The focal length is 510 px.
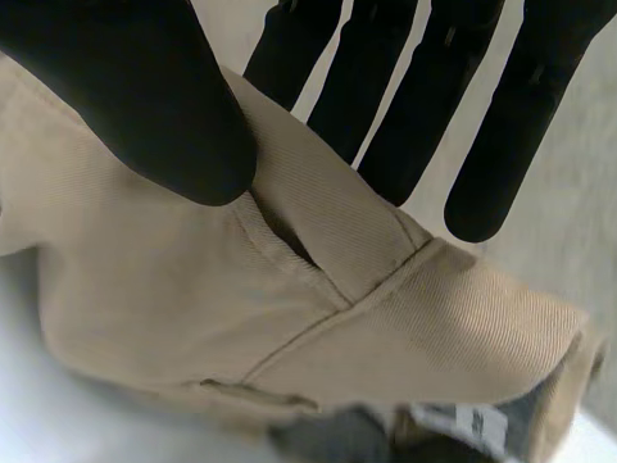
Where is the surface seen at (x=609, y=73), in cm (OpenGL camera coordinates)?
(29.6, 15.5, -48.4)

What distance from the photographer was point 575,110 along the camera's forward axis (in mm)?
505

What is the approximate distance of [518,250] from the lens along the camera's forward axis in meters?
0.565

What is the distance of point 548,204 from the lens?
0.542 m

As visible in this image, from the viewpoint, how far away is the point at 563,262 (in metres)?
0.545

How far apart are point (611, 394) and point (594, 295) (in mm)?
111

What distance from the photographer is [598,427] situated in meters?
0.477

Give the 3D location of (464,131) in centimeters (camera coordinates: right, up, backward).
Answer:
(17.9, 11.4, -57.2)

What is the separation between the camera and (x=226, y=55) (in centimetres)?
72.9

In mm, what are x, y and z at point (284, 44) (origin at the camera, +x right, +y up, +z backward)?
(-6, 48, -130)

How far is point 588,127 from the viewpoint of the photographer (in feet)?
1.655

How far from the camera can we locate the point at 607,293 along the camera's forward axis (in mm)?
530

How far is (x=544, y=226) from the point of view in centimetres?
54.8
